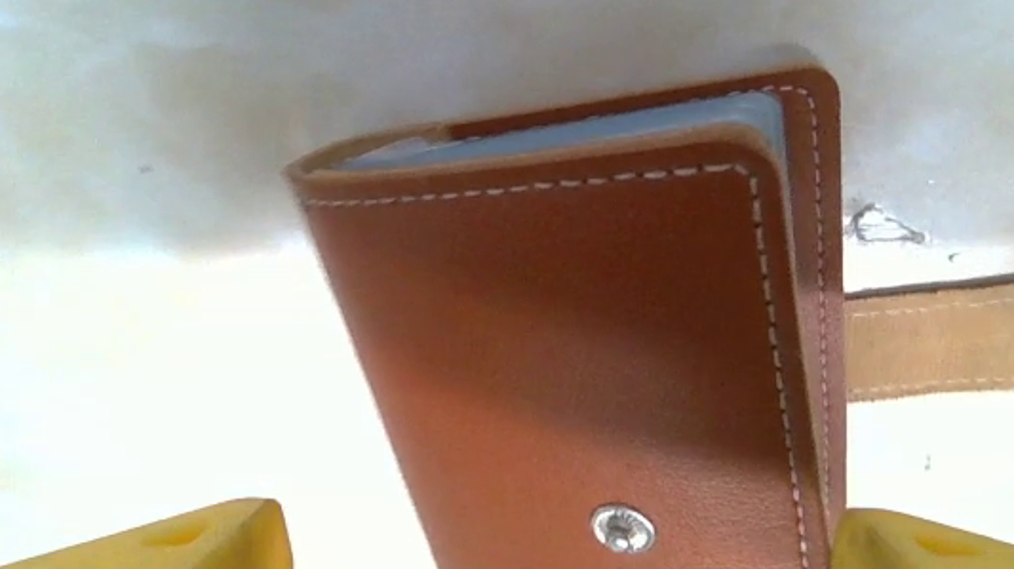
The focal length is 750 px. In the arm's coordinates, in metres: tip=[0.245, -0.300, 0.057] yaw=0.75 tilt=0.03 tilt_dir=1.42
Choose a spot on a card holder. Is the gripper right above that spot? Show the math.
Card holder: at (594, 328)
Where the gripper would land: (558, 453)
Gap right in the image ≈ 0.005 m
Gap up in the image ≈ 0.021 m
Image right, in the arm's axes = (cos(yaw), sin(yaw)) = (cos(0.75), sin(0.75)) = (0.732, 0.682)
Image up, in the arm's axes = (-sin(yaw), cos(yaw)) = (-0.682, 0.732)
Move = gap right × image right + gap up × image up = 0.005 × (0.732, 0.682) + 0.021 × (-0.682, 0.732) = (-0.011, 0.019) m
Goal = tip + move = (0.245, -0.300) + (-0.011, 0.019) = (0.234, -0.281) m
Distance to move = √((-0.011)² + 0.019²) = 0.022 m
Lined up (within 0.02 m)? 0.022 ≥ 0.02, so no
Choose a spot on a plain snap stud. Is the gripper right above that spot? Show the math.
Plain snap stud: at (619, 528)
Where the gripper would land: (558, 453)
Gap right in the image ≈ 0.010 m
Gap up in the image ≈ -0.013 m
Image right, in the arm's axes = (cos(yaw), sin(yaw)) = (cos(0.75), sin(0.75)) = (0.732, 0.682)
Image up, in the arm's axes = (-sin(yaw), cos(yaw)) = (-0.682, 0.732)
Move = gap right × image right + gap up × image up = 0.010 × (0.732, 0.682) + (-0.013) × (-0.682, 0.732) = (0.016, -0.003) m
Goal = tip + move = (0.245, -0.300) + (0.016, -0.003) = (0.261, -0.303) m
Distance to move = √(0.016² + (-0.003)²) = 0.016 m
Lined up (within 0.02 m)? 0.016 < 0.02, so yes
